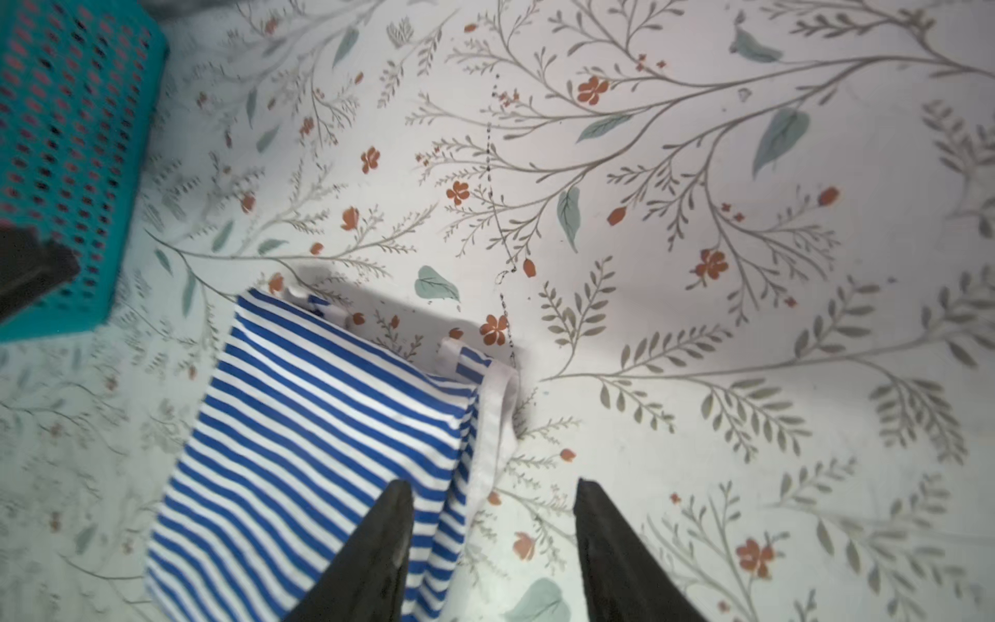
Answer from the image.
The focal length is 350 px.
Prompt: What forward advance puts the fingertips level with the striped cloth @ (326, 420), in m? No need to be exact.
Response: About 0.08 meters.

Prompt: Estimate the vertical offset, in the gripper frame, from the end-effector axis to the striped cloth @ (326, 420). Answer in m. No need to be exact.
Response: Down by 0.05 meters.

